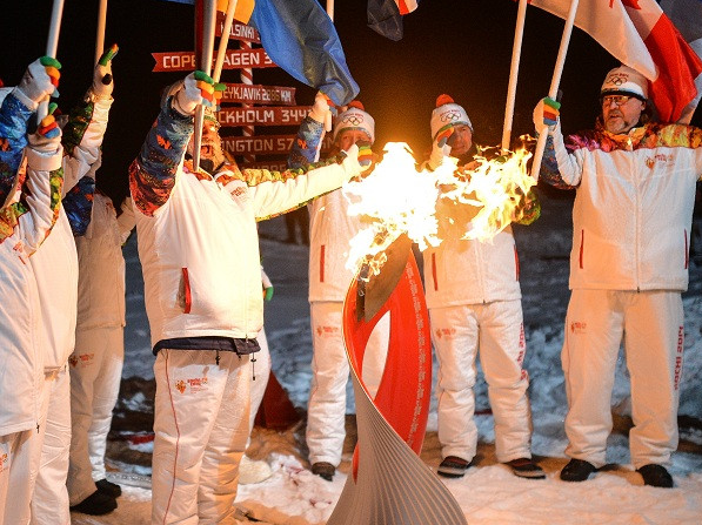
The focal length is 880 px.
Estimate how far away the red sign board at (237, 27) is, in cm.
742.2
